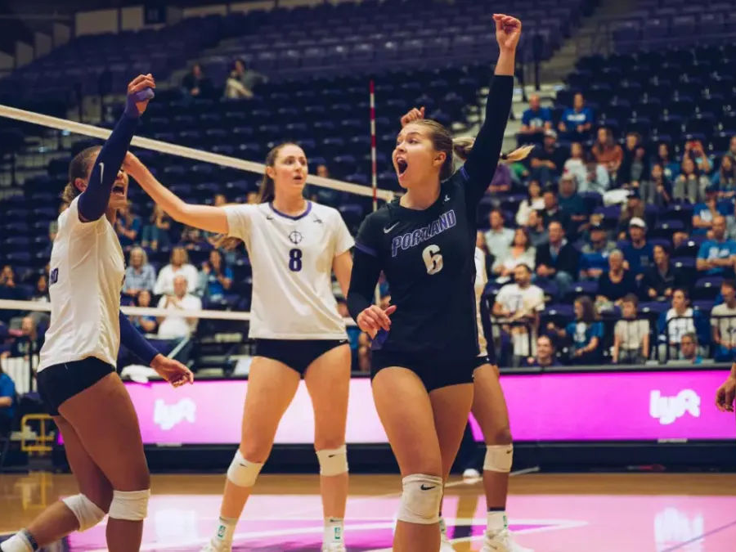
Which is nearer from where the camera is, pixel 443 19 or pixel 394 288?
pixel 394 288

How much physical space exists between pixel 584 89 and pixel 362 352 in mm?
6385

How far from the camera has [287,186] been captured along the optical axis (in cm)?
551

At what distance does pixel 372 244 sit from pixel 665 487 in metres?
5.33

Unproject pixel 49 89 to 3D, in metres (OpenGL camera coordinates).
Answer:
(-5.56, 3.25, -19.99)

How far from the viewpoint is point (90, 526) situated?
4256 millimetres

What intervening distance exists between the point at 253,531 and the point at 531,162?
8690 mm

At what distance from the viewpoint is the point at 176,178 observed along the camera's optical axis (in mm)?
15955

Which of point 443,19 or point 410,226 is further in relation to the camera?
point 443,19

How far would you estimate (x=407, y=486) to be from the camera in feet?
12.4

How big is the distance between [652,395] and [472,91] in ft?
26.3

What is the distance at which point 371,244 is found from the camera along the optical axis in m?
4.00

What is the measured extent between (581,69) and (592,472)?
27.0 feet

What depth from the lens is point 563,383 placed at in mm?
9902

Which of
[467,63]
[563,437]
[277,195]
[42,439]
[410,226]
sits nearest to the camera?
[410,226]

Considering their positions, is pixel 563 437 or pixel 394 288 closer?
pixel 394 288

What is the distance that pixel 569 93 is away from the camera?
1583 centimetres

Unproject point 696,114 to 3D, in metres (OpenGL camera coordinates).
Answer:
(4.15, 2.05, -14.49)

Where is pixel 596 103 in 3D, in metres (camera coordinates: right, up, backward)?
(3.06, 2.31, -15.37)

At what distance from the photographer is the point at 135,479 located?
4045 mm

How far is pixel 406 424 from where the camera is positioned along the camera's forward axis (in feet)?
12.4

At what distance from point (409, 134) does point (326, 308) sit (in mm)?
1683

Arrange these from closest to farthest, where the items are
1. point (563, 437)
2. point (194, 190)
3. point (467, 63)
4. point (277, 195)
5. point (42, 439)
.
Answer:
point (277, 195)
point (563, 437)
point (42, 439)
point (194, 190)
point (467, 63)
